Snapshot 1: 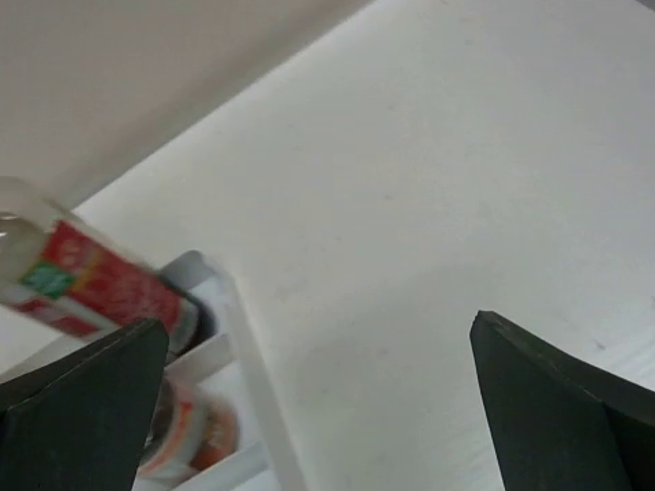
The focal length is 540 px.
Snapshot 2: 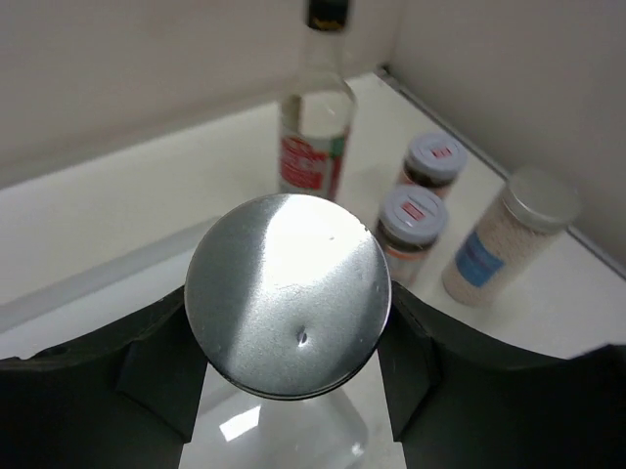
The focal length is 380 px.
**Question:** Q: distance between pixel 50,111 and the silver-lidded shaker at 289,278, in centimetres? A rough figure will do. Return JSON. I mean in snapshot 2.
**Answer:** {"estimate_cm": 49}

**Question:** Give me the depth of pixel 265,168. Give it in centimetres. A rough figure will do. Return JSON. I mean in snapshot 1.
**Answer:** {"estimate_cm": 48}

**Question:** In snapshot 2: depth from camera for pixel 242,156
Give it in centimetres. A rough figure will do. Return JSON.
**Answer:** {"estimate_cm": 49}

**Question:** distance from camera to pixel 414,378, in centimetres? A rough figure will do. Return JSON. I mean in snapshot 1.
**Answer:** {"estimate_cm": 33}

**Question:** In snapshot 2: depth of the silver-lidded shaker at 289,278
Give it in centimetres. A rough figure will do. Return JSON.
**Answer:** {"estimate_cm": 10}

